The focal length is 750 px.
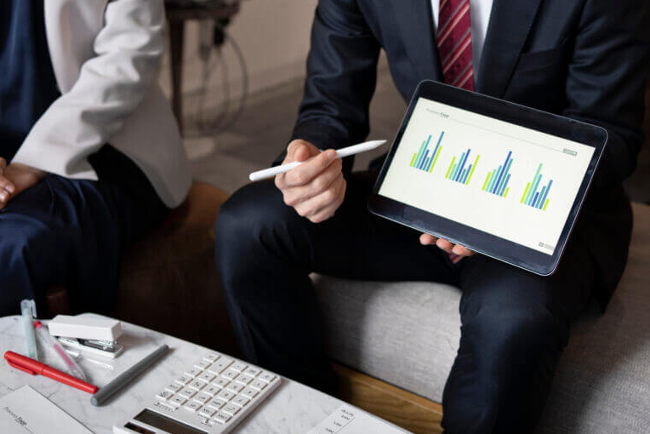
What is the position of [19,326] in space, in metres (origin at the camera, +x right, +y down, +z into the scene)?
(-0.42, 0.15, 1.04)

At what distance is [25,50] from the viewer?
1408 mm

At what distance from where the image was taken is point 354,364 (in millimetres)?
1342

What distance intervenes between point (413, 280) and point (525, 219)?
0.31m

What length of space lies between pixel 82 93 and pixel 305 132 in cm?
45

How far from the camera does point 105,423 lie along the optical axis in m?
0.86

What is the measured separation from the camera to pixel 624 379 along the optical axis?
111 centimetres

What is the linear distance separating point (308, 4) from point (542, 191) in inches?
121

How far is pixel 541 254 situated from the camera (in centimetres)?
103

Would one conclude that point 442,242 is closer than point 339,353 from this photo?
Yes

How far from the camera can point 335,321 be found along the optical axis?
1.33 metres

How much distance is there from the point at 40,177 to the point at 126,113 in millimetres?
208

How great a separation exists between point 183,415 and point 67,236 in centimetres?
57

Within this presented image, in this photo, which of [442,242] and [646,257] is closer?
[442,242]

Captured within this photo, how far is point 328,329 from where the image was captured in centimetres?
134

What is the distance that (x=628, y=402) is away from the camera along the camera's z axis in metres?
1.10

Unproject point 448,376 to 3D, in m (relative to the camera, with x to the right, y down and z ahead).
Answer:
(0.19, 0.24, 1.15)

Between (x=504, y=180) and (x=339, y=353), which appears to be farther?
(x=339, y=353)

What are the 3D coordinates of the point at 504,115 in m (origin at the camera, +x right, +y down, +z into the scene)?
(0.26, -0.15, 1.08)

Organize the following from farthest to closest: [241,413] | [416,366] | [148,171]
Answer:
[148,171]
[416,366]
[241,413]

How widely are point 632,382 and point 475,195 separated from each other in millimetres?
361

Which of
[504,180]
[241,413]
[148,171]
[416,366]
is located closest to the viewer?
[241,413]

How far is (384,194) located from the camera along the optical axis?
3.73 ft
